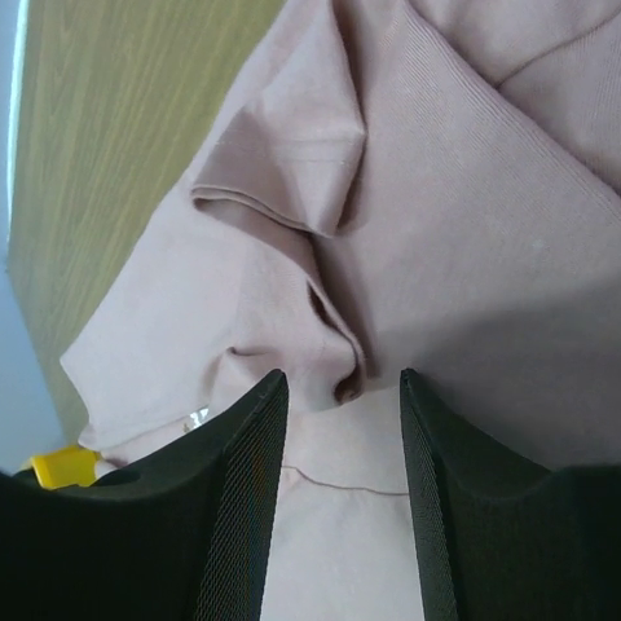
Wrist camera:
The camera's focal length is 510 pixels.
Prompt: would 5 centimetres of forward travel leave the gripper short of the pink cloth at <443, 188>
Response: nope

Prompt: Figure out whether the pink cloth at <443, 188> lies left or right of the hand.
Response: I'd say right.

